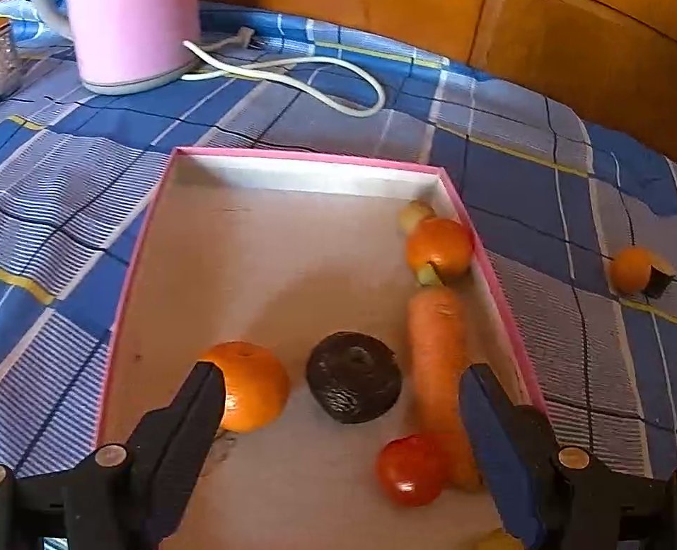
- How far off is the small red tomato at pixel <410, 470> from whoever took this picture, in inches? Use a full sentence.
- Measured from the camera, the small red tomato at pixel <410, 470> is 6.2 inches away.
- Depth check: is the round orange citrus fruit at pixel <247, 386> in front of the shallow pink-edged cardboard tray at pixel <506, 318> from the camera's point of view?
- yes
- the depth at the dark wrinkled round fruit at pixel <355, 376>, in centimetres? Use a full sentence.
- Along the camera's viewing axis, the dark wrinkled round fruit at pixel <355, 376> is 18.3 centimetres out.
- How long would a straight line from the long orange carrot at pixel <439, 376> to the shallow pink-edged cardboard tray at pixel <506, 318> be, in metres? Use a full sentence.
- Taking depth into account, the long orange carrot at pixel <439, 376> and the shallow pink-edged cardboard tray at pixel <506, 318> are 0.054 metres apart.
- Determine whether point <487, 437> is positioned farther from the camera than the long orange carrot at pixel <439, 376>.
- no
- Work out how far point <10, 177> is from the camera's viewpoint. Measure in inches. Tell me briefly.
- Along the camera's viewing axis, point <10, 177> is 11.0 inches out.
